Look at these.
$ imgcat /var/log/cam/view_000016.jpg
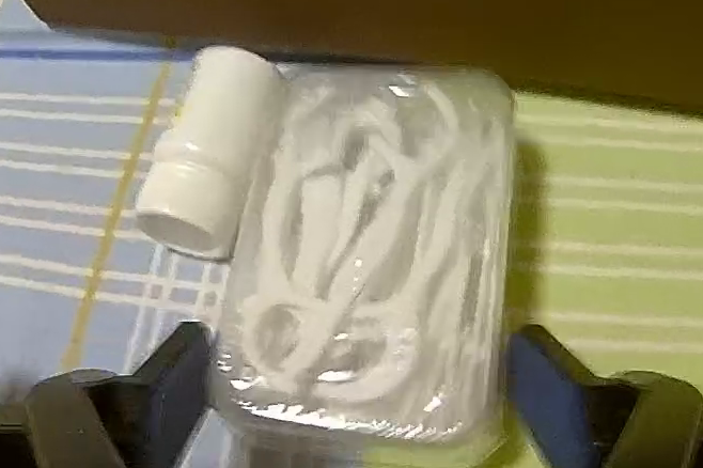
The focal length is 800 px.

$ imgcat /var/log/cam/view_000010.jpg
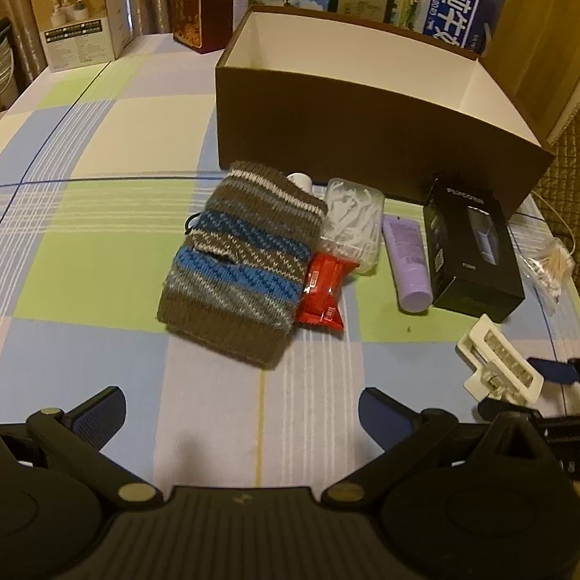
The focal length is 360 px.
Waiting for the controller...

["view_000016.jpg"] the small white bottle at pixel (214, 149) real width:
2.5 cm
